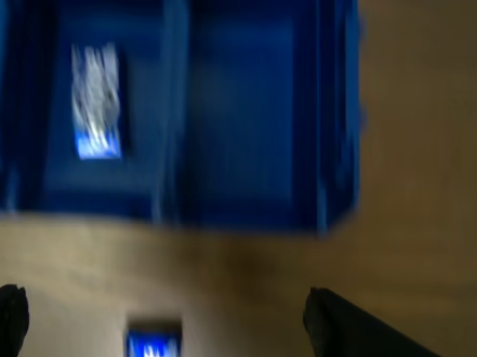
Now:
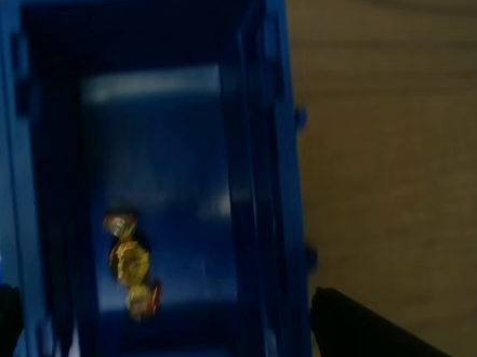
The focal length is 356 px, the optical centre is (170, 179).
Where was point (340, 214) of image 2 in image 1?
[379, 151]
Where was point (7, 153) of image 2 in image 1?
[177, 26]
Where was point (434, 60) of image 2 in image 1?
[462, 46]
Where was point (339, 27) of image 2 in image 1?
[388, 14]
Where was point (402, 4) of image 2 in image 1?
[439, 4]
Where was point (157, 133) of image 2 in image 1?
[246, 70]
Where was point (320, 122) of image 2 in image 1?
[369, 80]
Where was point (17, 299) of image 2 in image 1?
on the gripper
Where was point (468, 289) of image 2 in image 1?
out of view
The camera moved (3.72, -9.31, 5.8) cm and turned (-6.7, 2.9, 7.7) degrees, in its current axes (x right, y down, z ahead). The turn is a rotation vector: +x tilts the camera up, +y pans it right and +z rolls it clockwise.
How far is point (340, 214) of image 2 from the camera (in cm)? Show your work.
Same point in image 1: (379, 151)
Lens distortion: small
Corrected for the turn = (379, 151) rotated by (6.7, -2.9, -7.7) degrees = (351, 83)
Parallax in y = 83 − 214 = -131 px
Pixels from centre = 83 − 179 = -96 px
Depth = (focal length × move down − pixels from centre × move ahead) ÷ parallax = (356 × (-9.31) − (-96) × 5.8) ÷ (-131) = (-3314.36 − (-556.8)) ÷ (-131) = -2757.56 ÷ (-131) = 21.1 cm
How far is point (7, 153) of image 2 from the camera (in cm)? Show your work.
Same point in image 1: (177, 26)
Lens distortion: small
Corrected for the turn = (177, 26) rotated by (6.7, -2.9, -7.7) degrees = (134, -25)
Parallax in y = -25 − 153 = -178 px
Pixels from centre = -25 − 179 = -204 px
Depth = (focal length × move down − pixels from centre × move ahead) ÷ parallax = (356 × (-9.31) − (-204) × 5.8) ÷ (-178) = (-3314.36 − (-1183.2)) ÷ (-178) = -2131.16 ÷ (-178) = 12.0 cm
